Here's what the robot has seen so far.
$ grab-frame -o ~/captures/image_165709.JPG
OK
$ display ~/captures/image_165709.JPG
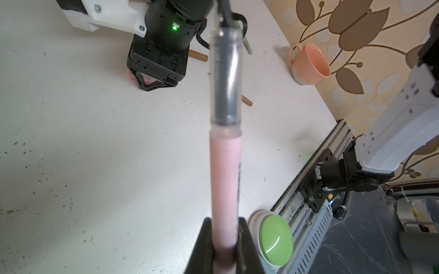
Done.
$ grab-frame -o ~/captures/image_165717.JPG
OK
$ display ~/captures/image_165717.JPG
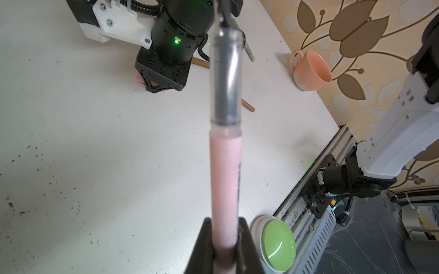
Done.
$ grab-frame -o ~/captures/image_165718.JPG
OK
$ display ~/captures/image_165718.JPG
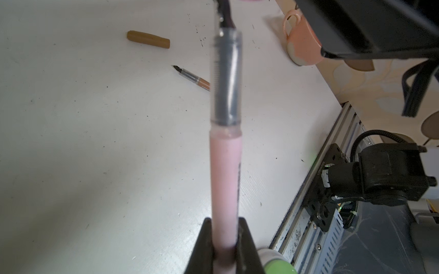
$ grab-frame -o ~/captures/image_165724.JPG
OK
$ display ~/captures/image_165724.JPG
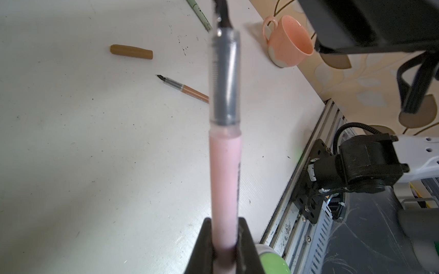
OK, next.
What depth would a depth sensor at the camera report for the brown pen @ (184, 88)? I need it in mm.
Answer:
291 millimetres.
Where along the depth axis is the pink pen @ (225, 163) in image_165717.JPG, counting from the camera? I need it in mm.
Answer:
59 millimetres.
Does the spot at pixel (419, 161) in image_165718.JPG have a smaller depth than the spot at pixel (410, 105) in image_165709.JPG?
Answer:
No.
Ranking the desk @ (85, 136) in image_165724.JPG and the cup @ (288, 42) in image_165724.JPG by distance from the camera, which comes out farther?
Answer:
The cup.
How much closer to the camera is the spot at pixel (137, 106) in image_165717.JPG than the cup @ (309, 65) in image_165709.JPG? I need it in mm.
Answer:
186 millimetres.
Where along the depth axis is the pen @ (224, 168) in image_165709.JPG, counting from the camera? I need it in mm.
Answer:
60 millimetres.
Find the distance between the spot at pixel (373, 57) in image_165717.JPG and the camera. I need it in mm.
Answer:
519 millimetres.
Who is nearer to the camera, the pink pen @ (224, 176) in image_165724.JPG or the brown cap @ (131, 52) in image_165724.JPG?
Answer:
The pink pen.
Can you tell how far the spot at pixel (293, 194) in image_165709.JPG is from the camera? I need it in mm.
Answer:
393 millimetres.
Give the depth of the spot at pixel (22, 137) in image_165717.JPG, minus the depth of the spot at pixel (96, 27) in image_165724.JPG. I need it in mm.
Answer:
-41 millimetres.
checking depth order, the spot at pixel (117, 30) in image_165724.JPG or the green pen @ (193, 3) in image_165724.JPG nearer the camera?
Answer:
The spot at pixel (117, 30) in image_165724.JPG.
